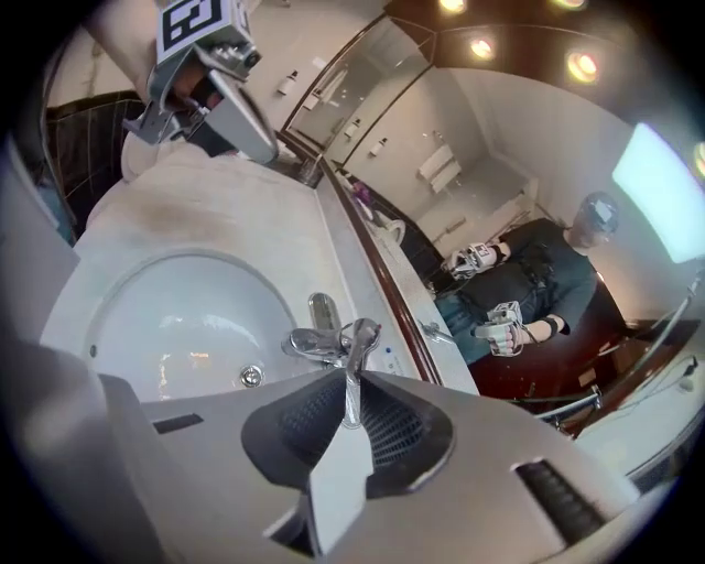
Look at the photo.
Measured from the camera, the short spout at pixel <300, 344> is 17.7 cm away.
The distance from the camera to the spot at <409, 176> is 135.5 cm.
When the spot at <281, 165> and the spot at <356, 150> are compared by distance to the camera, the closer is the spot at <281, 165>.
